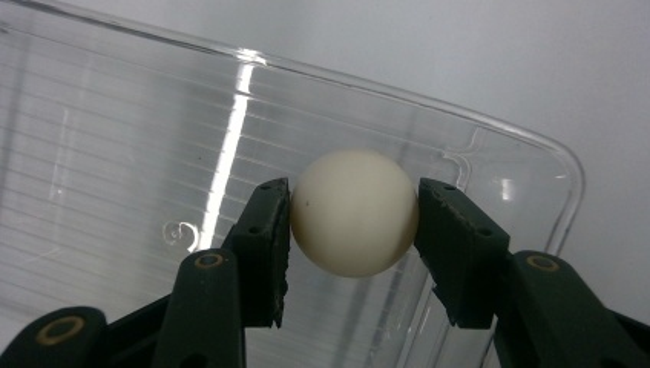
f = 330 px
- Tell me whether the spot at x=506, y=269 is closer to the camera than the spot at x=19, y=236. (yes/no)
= yes
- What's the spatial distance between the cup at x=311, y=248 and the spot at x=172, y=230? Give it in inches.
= cup not visible
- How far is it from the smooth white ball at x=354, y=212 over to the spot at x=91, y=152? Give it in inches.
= 5.9
